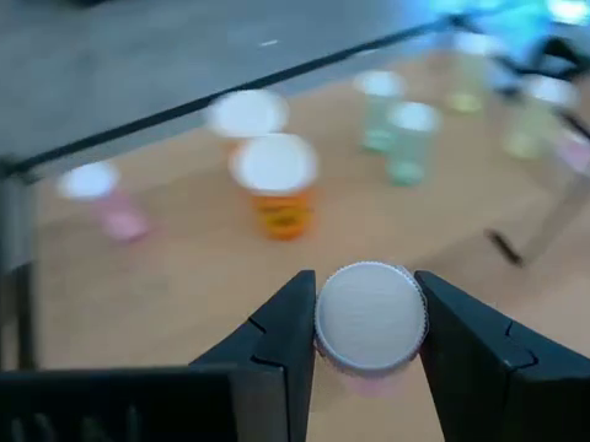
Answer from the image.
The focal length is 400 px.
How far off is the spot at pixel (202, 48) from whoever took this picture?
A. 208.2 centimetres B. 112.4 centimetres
A
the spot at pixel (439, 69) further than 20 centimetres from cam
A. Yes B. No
A
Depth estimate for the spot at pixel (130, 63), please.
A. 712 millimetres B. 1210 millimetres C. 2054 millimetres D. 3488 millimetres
C
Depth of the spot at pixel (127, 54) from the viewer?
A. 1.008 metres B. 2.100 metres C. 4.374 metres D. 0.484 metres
B
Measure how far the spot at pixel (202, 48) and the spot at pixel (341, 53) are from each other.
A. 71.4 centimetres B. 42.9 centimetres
A
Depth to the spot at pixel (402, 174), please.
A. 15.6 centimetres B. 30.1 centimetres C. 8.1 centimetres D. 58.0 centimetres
B
